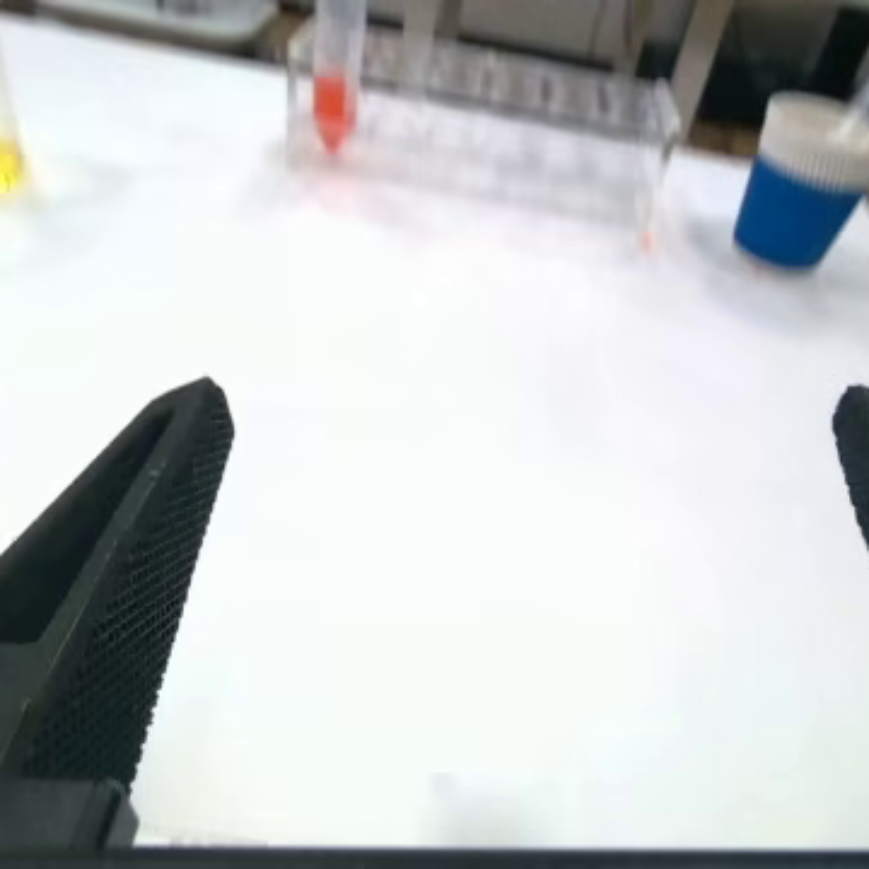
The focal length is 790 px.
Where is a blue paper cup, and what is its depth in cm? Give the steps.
Location: (821, 160)
Edges: (765, 261), (844, 103)
Size in the image = √((844 − 765)² + (261 − 103)²) = 177 px
Physical size ≈ 10.6 cm
Distance from the camera = focal length × physical size ÷ size in the image = 790 × 10.6 ÷ 177 = 47.3 cm
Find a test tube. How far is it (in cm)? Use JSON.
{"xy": [339, 63], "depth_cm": 46.4}
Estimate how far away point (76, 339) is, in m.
0.350
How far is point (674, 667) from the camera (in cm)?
27.4
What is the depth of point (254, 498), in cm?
29.9
